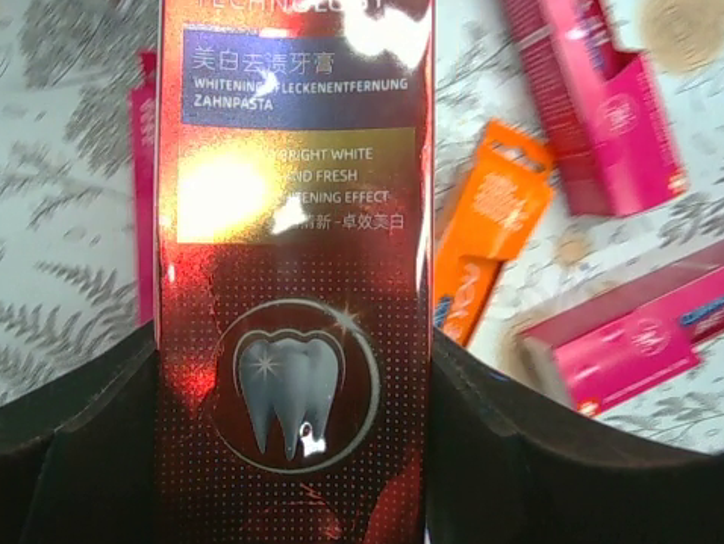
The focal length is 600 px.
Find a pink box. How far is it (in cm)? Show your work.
Pixel: (632, 338)
Edges: (654, 273), (696, 364)
Size in pixels = √((696 - 654)² + (364 - 273)²) = 100 px
Real size ≈ 4.5 cm
Depth = focal length · real size / size in pixels = 600 · 4.5 / 100 = 27.0 cm
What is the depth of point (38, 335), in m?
0.266
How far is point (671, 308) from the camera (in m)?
0.253
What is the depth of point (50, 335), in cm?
26.7
